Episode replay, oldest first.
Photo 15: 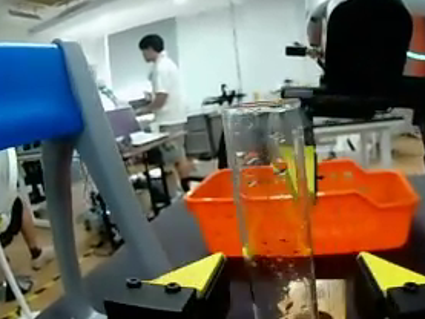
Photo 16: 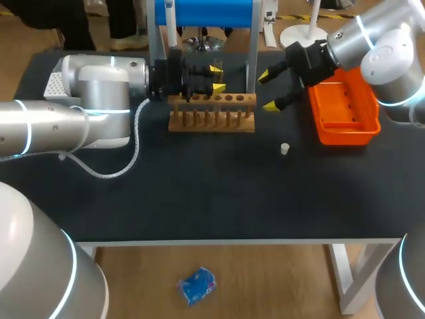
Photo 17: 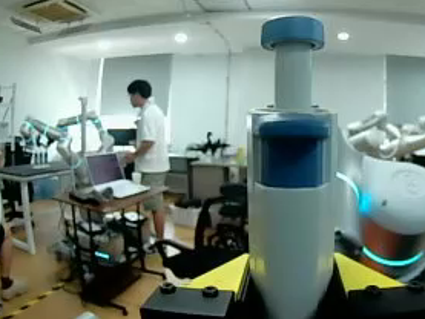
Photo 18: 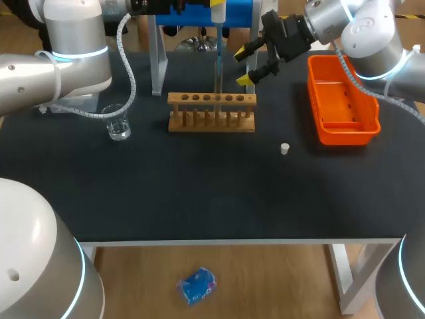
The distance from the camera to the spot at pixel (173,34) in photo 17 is 14.5 feet.
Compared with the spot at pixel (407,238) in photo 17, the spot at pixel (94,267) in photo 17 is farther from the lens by 6.8 feet.
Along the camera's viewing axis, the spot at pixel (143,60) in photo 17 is 19.0 feet out.
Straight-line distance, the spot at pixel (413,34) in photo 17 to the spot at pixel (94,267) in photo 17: 14.5 feet.
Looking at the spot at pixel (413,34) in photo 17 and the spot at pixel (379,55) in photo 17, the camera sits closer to the spot at pixel (413,34) in photo 17.
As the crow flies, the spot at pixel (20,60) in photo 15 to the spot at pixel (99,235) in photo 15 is 8.8 feet.
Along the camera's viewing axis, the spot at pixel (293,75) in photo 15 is 15.9 feet out.
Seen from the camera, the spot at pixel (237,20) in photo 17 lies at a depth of 12.4 feet.
